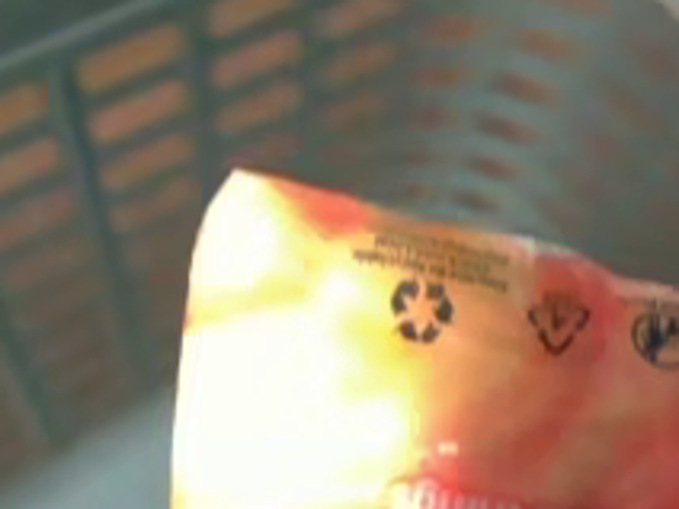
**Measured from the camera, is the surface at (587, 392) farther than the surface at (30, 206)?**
No

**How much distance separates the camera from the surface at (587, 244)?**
Around 14.7 inches.

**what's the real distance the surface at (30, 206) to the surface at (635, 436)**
It comes to 9.2 inches.

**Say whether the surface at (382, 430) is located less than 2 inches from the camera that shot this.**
No

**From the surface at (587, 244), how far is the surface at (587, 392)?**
They're about 12.1 inches apart.

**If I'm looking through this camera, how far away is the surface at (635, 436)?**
About 2.8 inches.

